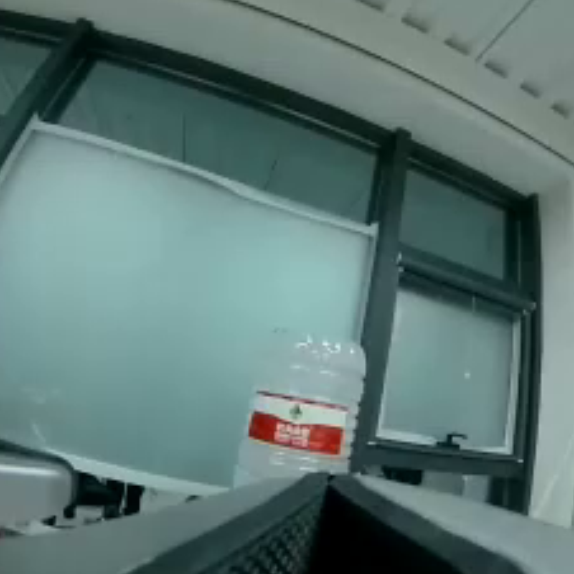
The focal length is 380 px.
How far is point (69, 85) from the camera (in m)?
1.450
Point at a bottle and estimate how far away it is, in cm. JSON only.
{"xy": [306, 405], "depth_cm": 72.9}
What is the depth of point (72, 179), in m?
1.330
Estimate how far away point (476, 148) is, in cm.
186.7
